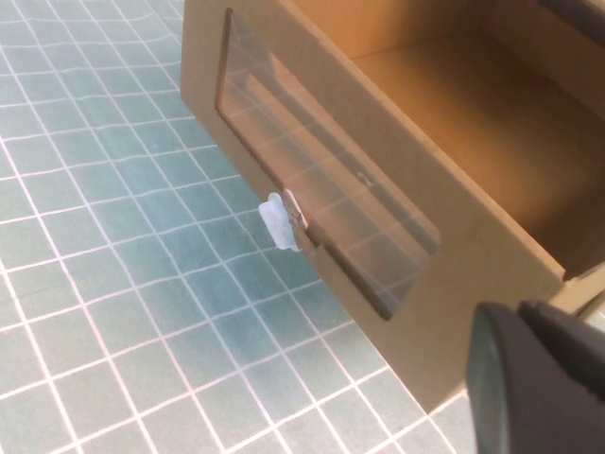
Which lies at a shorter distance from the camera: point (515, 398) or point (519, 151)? point (515, 398)
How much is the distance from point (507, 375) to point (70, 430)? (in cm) 33.5
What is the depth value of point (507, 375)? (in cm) 8.4
